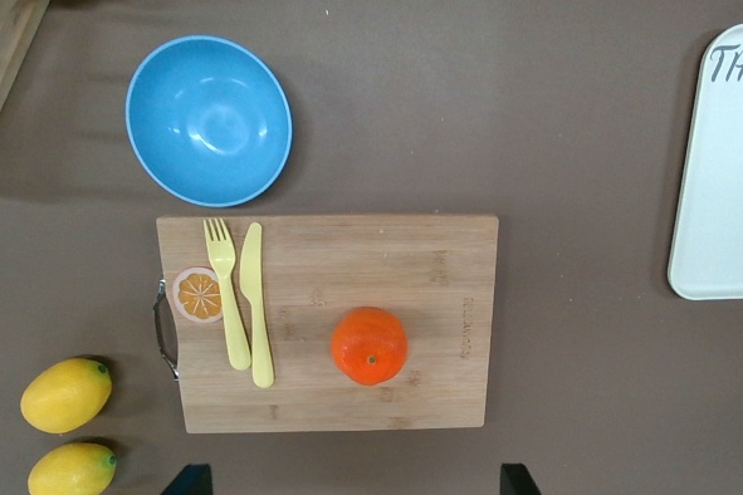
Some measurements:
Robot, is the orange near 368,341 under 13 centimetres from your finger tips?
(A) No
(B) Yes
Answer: A
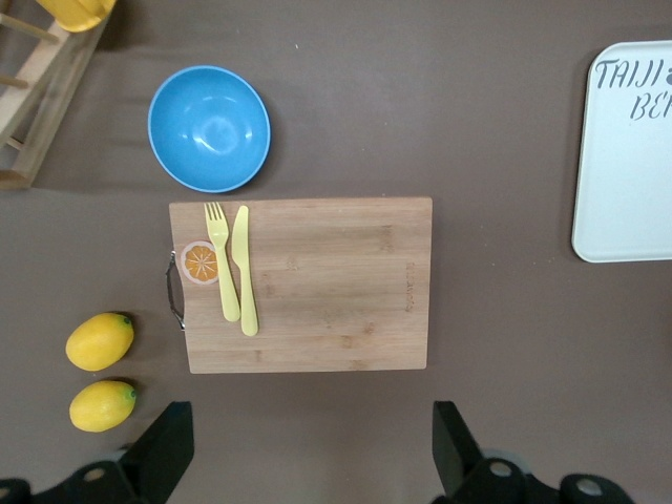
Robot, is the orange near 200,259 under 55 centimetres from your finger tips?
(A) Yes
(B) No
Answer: A
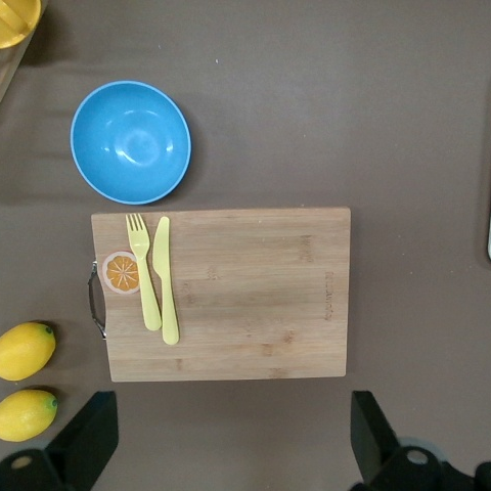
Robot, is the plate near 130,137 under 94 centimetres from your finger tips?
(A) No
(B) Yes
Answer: B
